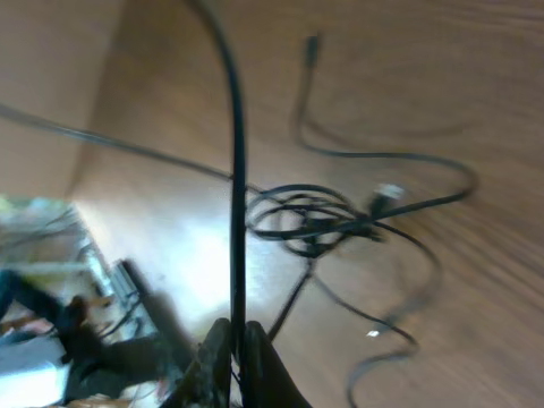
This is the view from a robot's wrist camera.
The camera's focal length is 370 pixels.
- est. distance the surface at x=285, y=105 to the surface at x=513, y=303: 29.5 centimeters
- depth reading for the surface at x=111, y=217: 70.9 centimeters
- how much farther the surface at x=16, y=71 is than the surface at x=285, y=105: 25.2 centimeters
